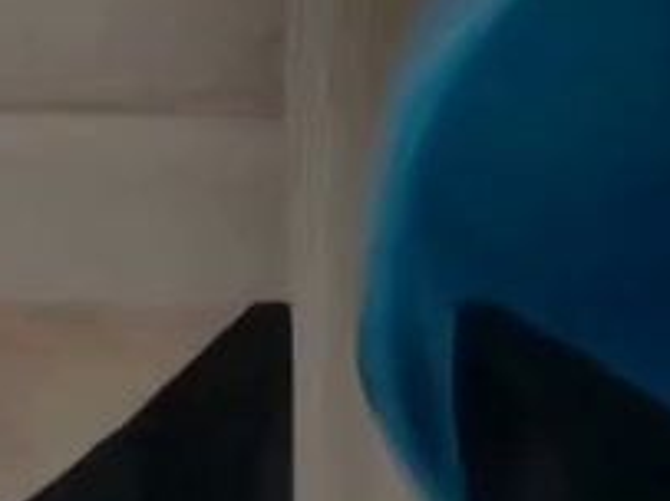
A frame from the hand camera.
Depth estimate for pixel (57, 370), please.
about 25.9 cm

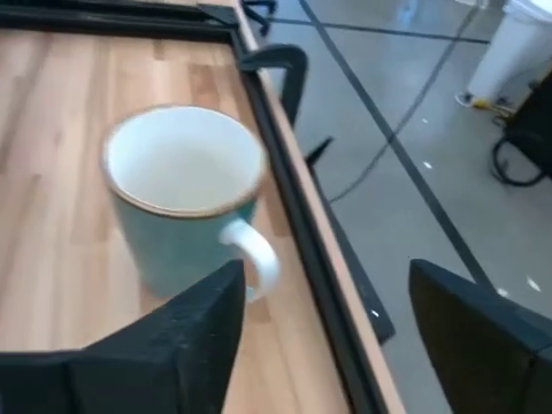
Depth estimate for the mug at (186, 189), please.
about 21.0 cm

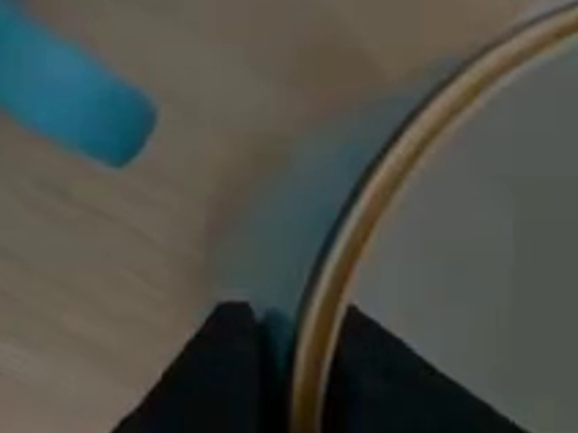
Depth estimate for pixel (154, 291), please.
about 22.4 cm

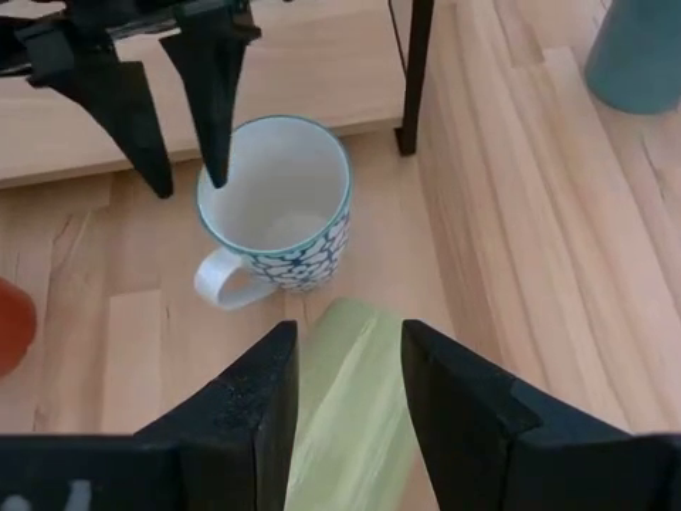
Depth estimate for the blue-patterned white mug at (275, 200), please.
about 28.0 cm

